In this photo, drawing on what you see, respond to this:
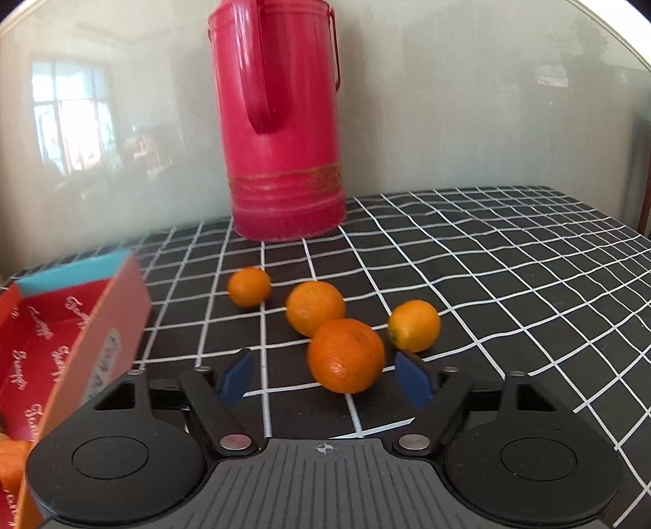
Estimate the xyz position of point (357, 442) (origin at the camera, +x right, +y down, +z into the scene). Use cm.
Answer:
(0.7, 3.6, 6.2)

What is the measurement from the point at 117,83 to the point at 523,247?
600mm

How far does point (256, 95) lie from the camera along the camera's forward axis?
0.231 m

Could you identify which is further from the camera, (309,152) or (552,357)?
(309,152)

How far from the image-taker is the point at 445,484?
1.85 inches

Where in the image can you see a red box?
(73, 338)

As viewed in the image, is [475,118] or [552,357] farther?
[475,118]

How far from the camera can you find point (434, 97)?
414 mm

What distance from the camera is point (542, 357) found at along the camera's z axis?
0.519ft

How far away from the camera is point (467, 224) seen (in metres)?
0.345

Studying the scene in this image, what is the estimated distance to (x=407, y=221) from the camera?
358 mm

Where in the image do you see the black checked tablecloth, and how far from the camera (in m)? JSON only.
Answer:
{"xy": [509, 285], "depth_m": 0.230}

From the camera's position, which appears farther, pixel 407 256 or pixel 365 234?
pixel 365 234

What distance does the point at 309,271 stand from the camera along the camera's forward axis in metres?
0.274

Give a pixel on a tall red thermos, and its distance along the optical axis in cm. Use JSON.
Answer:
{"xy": [281, 122], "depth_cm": 27.1}

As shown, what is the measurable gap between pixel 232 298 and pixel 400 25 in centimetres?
47.6

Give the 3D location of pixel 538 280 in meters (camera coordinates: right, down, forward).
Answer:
(0.197, 0.000, 0.231)

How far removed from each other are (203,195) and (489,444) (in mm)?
469

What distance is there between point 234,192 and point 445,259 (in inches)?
9.53

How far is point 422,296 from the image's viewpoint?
228 millimetres
